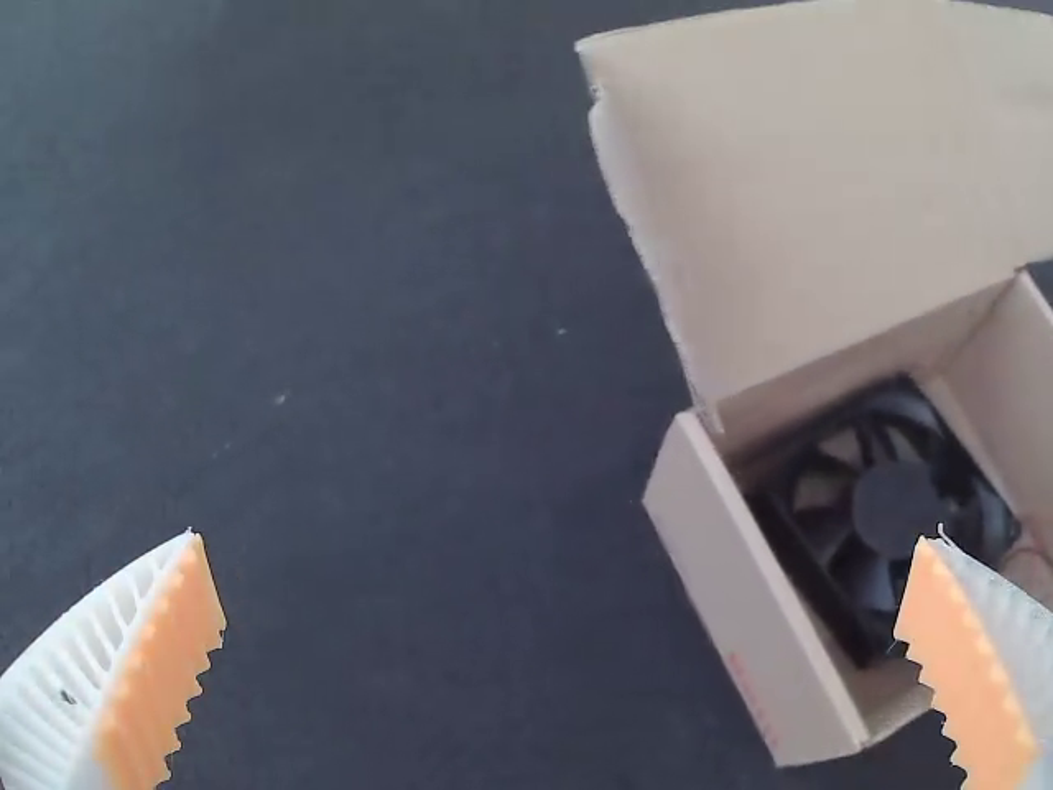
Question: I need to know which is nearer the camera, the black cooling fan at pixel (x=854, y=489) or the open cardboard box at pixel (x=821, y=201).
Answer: The open cardboard box.

